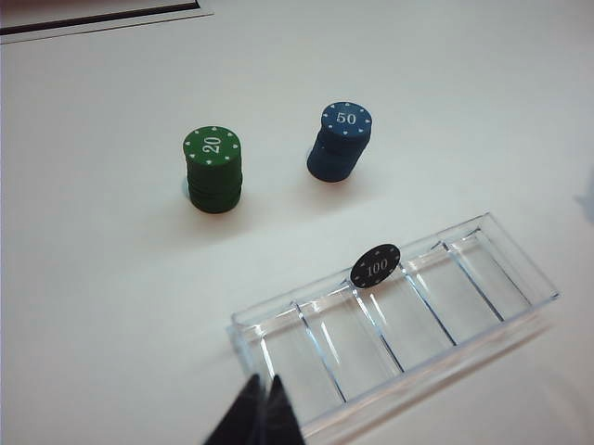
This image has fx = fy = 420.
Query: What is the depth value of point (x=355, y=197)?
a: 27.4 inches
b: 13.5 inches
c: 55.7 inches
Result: b: 13.5 inches
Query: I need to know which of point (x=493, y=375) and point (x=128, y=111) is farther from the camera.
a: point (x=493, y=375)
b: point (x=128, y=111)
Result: b: point (x=128, y=111)
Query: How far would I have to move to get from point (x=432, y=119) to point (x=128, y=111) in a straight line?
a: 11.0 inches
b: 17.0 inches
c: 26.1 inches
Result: a: 11.0 inches
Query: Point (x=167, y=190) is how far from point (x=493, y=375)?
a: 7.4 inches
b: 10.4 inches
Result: b: 10.4 inches
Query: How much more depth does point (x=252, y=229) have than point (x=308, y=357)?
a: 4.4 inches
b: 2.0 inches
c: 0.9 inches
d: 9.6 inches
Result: b: 2.0 inches
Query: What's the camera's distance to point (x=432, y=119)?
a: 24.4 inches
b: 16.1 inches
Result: b: 16.1 inches
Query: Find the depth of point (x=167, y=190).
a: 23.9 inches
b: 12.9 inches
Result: b: 12.9 inches
